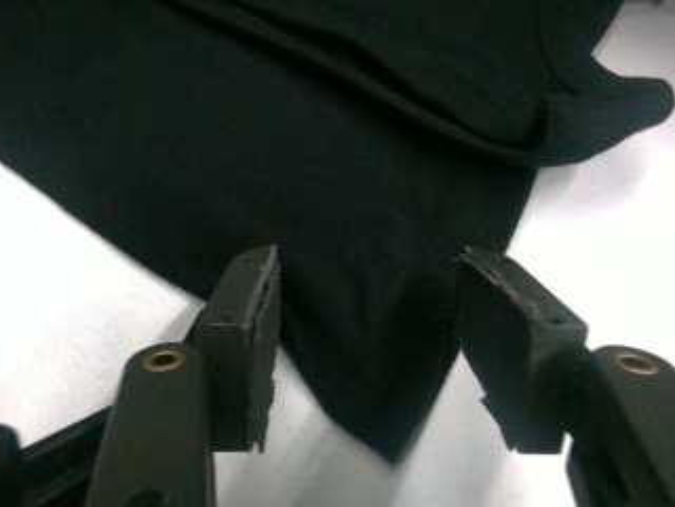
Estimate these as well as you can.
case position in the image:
not visible
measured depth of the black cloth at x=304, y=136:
0.137 m
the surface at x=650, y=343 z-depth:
0.125 m
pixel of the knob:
can't see any knob
